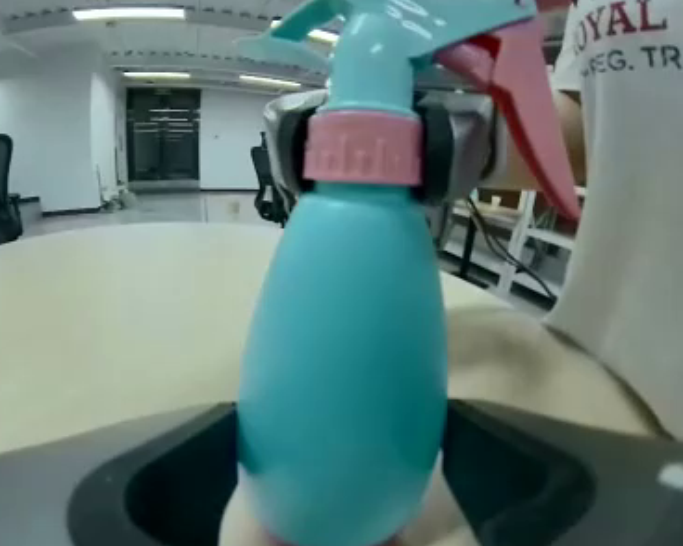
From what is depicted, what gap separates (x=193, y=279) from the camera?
0.35 metres

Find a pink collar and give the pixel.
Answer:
(360,145)

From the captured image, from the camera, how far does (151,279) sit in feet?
1.10

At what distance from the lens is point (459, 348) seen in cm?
27.3

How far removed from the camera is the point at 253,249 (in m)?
0.47

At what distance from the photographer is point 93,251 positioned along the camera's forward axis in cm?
38.5

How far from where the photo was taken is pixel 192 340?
24.2cm

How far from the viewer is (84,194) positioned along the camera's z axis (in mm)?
3733

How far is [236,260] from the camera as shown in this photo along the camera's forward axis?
0.42 meters
